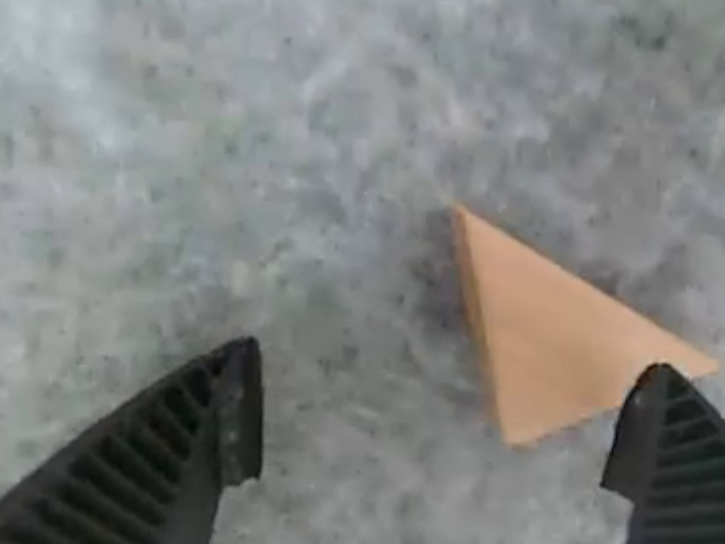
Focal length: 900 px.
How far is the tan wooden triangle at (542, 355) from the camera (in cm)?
12.9
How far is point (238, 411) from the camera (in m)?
0.11
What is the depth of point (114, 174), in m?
0.11
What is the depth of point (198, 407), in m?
0.11
